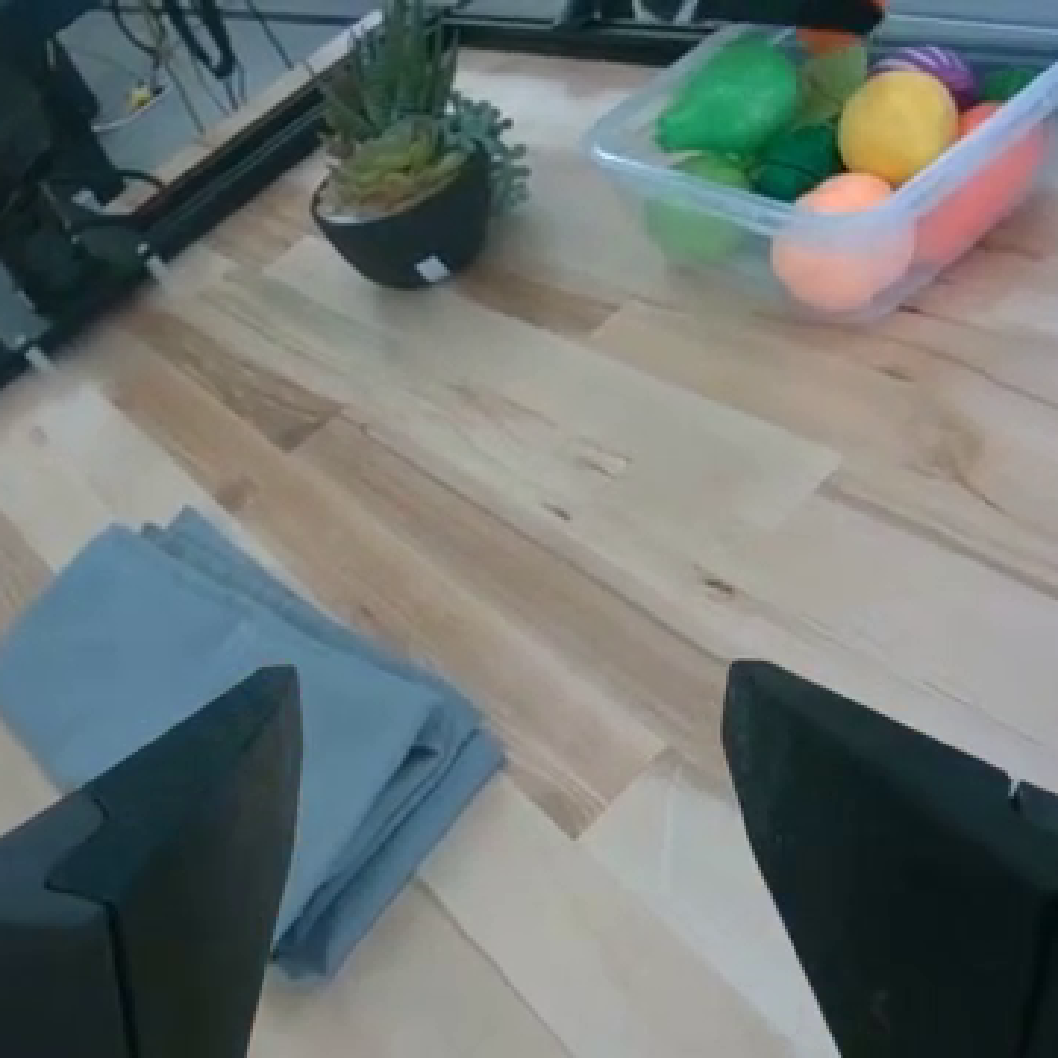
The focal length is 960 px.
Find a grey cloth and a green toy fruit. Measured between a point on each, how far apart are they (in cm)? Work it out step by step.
Grey cloth: pixel (163, 618), depth: about 42.1 cm
Green toy fruit: pixel (730, 107), depth: about 42.8 cm
Gap in the image plane: about 34.2 cm
Depth gap = 42.8 - 42.1 = 0.7 cm
Total distance = sqrt(gap in the image plane^2 + depth gap^2) = sqrt(34.2^2 + 0.7^2) = 34.2 cm
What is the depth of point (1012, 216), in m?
0.408
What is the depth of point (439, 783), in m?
0.322
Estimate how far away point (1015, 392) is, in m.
0.349
